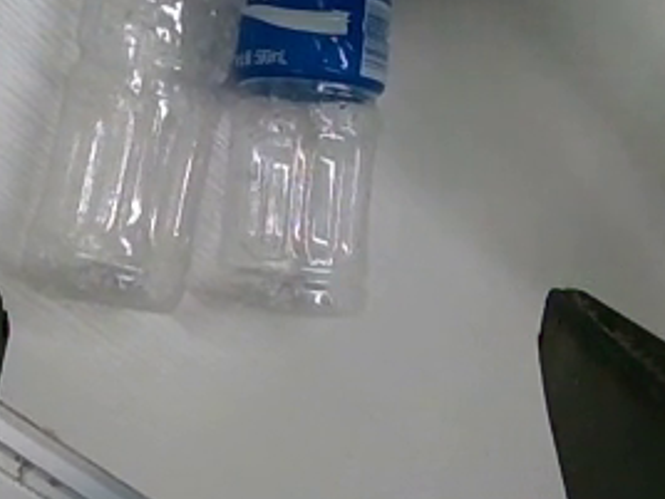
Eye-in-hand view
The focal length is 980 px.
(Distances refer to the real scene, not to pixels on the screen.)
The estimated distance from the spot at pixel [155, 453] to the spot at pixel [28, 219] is 11.5 centimetres.
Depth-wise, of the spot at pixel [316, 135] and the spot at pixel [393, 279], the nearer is the spot at pixel [316, 135].
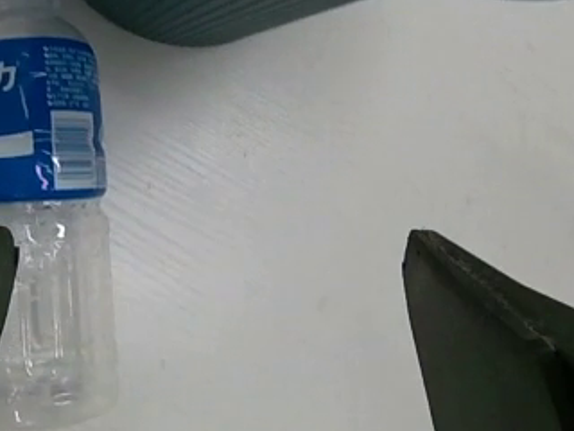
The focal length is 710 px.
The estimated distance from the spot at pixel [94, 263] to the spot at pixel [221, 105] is 10.9 centimetres.
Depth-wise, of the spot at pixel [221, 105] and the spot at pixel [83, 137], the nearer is the spot at pixel [83, 137].
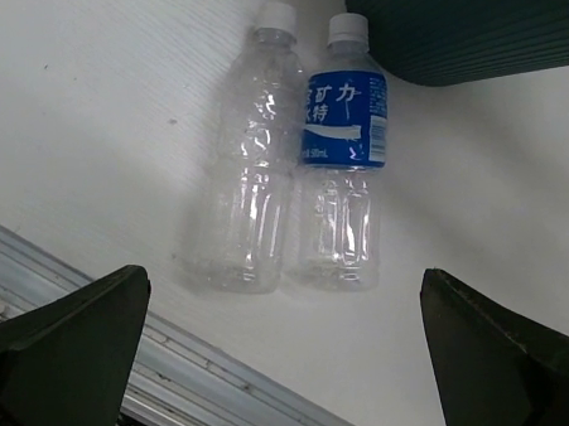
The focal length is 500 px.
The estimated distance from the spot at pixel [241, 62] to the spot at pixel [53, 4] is 13.9 centimetres.
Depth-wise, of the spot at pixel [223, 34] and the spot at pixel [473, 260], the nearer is the spot at pixel [223, 34].
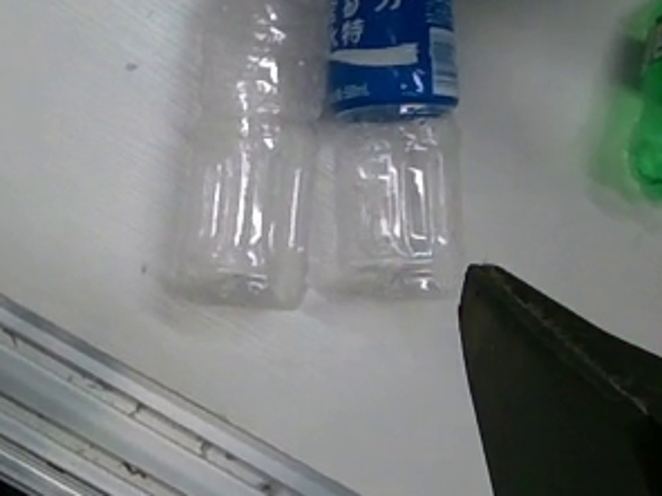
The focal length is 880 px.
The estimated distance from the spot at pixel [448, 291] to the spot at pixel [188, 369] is 14.3 centimetres.
